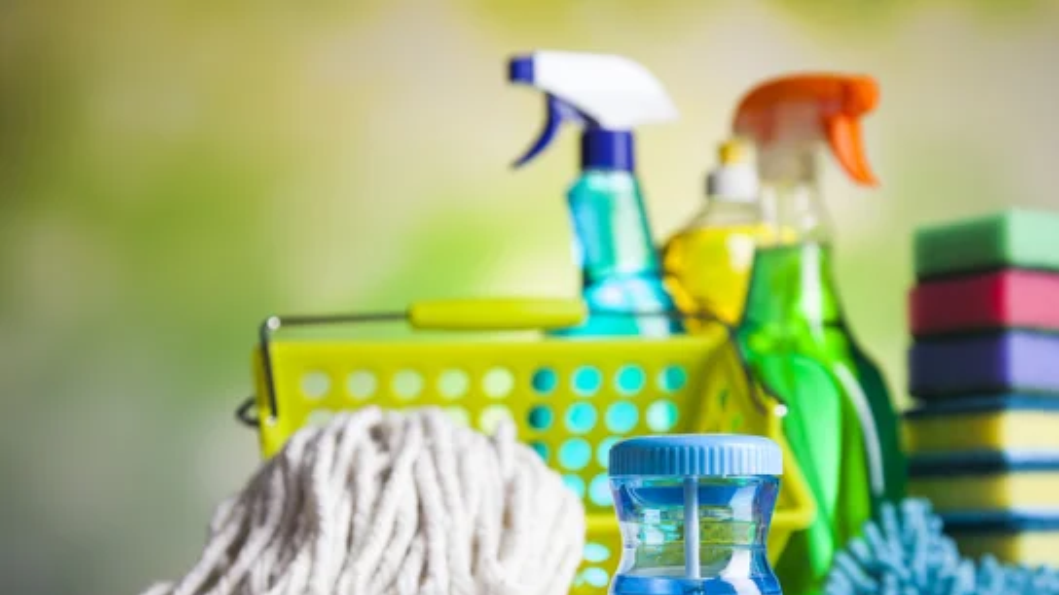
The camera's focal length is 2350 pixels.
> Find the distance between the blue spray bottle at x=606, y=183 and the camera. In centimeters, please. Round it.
Its depth is about 105 centimeters.
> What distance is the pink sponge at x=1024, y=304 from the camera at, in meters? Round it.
Roughly 1.10 meters.
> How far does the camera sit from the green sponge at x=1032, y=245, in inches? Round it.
Approximately 44 inches.
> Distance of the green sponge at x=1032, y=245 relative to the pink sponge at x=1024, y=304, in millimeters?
Somewhere around 29 millimeters.
